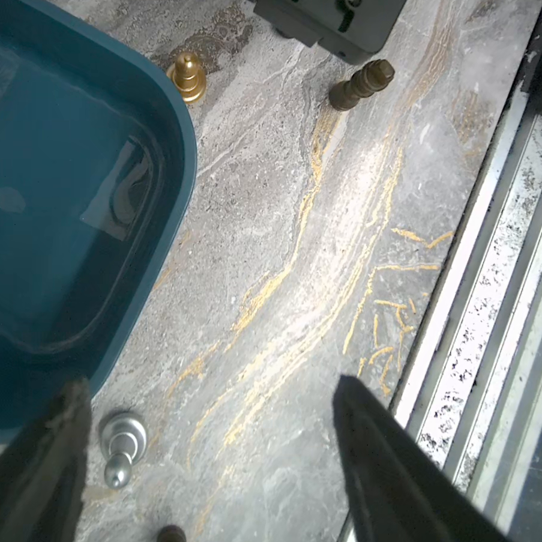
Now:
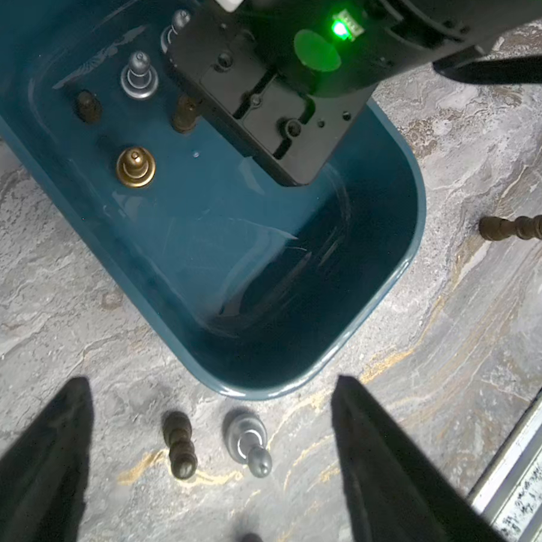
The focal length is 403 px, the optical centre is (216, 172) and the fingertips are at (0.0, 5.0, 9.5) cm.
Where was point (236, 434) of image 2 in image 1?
[107, 440]
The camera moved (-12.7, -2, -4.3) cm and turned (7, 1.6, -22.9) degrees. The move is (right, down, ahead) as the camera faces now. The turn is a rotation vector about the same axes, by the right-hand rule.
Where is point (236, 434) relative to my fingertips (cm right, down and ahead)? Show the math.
In image 1: (107, 440)
Lens distortion: small
Corrected for the turn = (107, 440) rotated by (-7, -1.6, 22.9) degrees = (-31, 445)
Disparity in x = -31 - 236 = -267 px
Pixels from centre = -31 - 216 = -247 px
Depth = (focal length * move right - pixels from centre * move ahead) / disparity = (403 * (-12.7) - (-247) * (-4.3)) / (-267) = (-5118.1 - 1062.1) / (-267) = -6180.2 / (-267) = 23.1 cm
Right of the camera ≈ 1.2 cm
Down from the camera ≈ 14.1 cm
From the fingertips = (right, down, depth) - fingertips = (1.2, 14.1, 23.1) - (0.0, 5.0, 9.5) = (1.2, 9.1, 13.6) cm
If I closed now, would that point be between the fingertips? no
